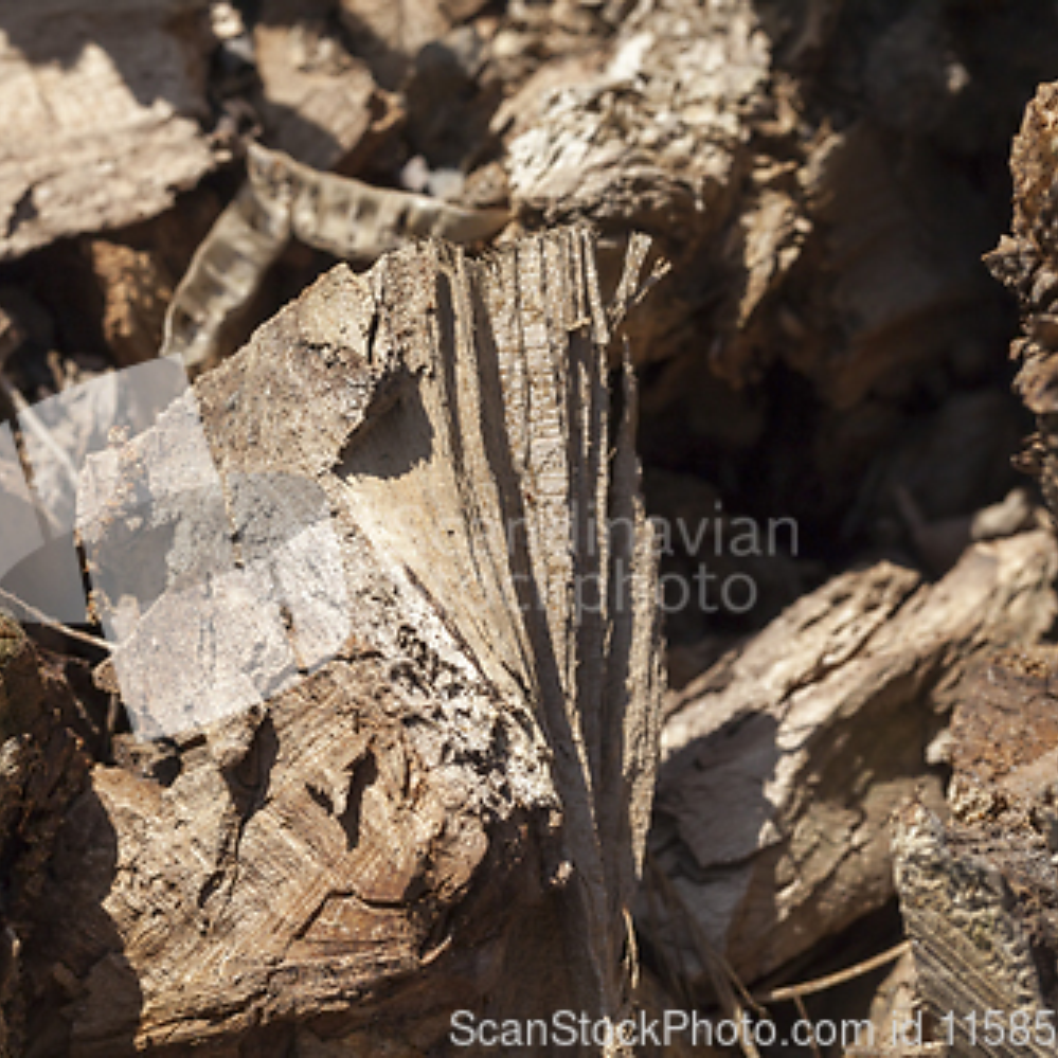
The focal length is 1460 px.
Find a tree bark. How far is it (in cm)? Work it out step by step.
Location: (824, 751)
Edges: (668, 954), (1030, 532)
Apparent span = sqrt((1030 - 668)^2 + (954 - 532)^2) = 556 px
Real span ≈ 19.1 cm
Distance = focal length * real span / apparent span = 1460 * 19.1 / 556 = 50.2 cm
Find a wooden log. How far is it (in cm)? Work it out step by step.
Location: (411, 713)
Edges: (258, 1043), (570, 230)
Apparent span = sqrt((570 - 258)^2 + (1043 - 230)^2) = 871 px
Real span ≈ 23.5 cm
Distance = focal length * real span / apparent span = 1460 * 23.5 / 871 = 39.4 cm
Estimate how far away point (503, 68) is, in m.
0.644
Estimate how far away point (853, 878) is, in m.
0.492
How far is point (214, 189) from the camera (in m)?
0.595
